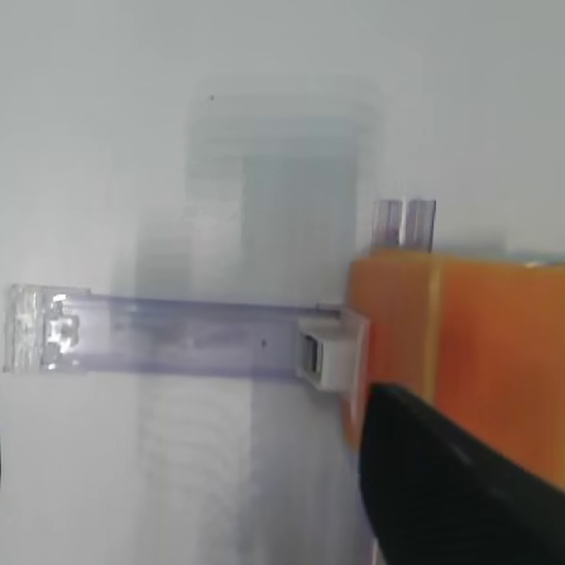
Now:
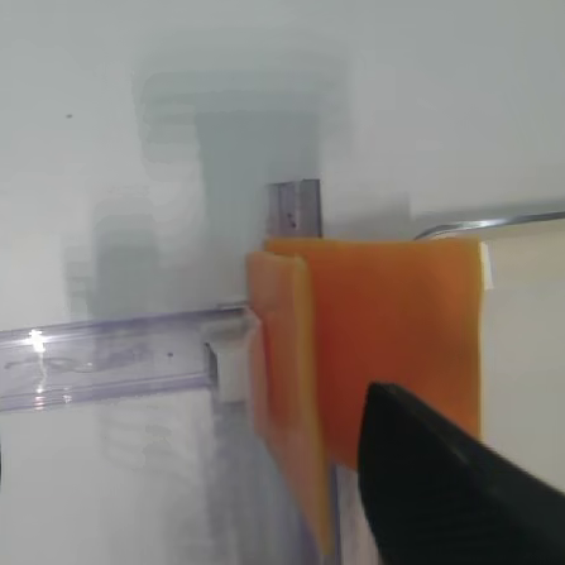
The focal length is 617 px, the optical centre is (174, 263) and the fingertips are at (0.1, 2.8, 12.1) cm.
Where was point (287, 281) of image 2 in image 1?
[422, 277]
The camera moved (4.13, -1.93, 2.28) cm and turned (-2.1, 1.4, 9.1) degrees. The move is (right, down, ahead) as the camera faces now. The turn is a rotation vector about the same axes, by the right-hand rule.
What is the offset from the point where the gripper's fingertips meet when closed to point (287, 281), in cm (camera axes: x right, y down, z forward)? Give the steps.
Match in image 1: (422, 277)
Lens distortion: small
With the camera's turn undone = (422, 277) rotated by (2.1, -1.4, -9.1) degrees = (402, 217)
Shift in x = 402 − 287 = 115 px
Pixels from centre = 402 − 174 = 228 px
Depth = (focal length × move right − pixels from centre × move ahead) / shift = (617 × 4.13 − 228 × 2.28) / 115 = (2548.21 − 519.84) / 115 = 2028.37 / 115 = 17.6 cm
Right of the camera = (x − centre x) × depth / focal length = (287 − 174) × 17.6 / 617 = 3.2 cm
Down from the camera = (y − centre y) × depth / focal length = (281 − 263) × 17.6 / 617 = 0.5 cm
From the fingertips = (right, down, depth) − fingertips = (3.2, 0.5, 17.6) − (0.1, 2.8, 12.1) = (3.1, -2.3, 5.5) cm
Between the fingers? no
